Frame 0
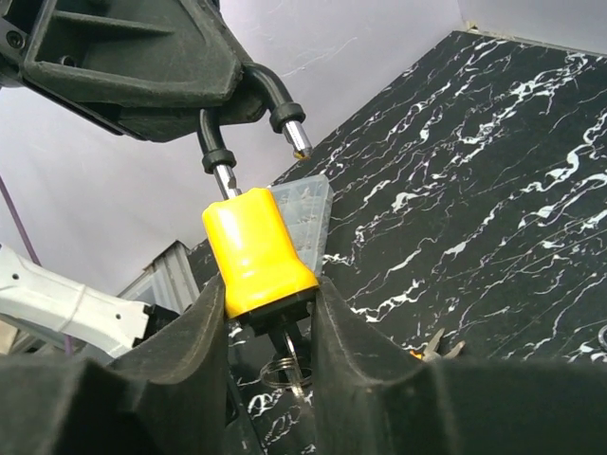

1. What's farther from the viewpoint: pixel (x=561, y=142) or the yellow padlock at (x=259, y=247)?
Pixel (x=561, y=142)
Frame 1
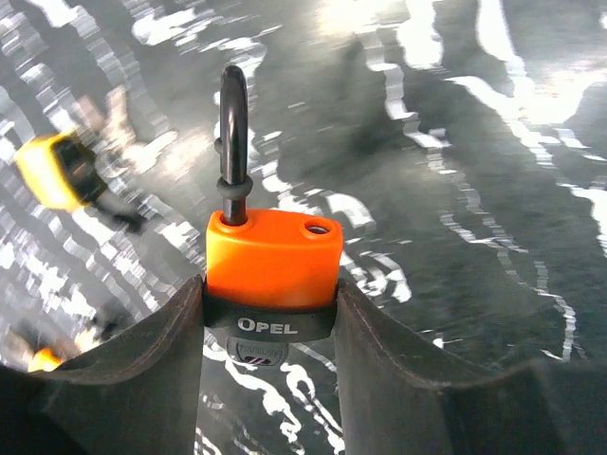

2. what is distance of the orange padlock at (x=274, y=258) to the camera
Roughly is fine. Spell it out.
Twelve centimetres
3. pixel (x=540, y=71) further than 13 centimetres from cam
Yep
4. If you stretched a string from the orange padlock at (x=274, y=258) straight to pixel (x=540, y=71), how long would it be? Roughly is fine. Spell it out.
Fourteen centimetres
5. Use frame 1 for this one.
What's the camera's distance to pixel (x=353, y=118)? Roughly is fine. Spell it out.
Twenty-one centimetres
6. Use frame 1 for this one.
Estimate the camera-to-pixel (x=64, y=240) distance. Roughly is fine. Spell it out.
Thirty-two centimetres
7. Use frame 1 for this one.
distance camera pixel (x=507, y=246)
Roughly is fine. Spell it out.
Twenty-one centimetres
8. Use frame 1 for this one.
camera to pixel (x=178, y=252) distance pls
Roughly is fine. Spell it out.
Twenty-nine centimetres
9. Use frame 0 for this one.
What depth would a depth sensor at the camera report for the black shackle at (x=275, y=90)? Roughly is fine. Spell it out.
Twelve centimetres
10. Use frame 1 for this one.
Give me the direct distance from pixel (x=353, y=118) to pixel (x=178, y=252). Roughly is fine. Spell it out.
Sixteen centimetres
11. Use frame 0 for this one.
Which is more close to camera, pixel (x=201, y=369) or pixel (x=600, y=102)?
Pixel (x=201, y=369)
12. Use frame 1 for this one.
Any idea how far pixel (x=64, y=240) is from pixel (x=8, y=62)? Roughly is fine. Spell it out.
Fourteen centimetres
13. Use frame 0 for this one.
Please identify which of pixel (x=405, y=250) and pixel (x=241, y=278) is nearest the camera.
Pixel (x=241, y=278)
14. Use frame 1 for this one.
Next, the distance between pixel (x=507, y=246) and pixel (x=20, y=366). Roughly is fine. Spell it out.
Fifty-one centimetres
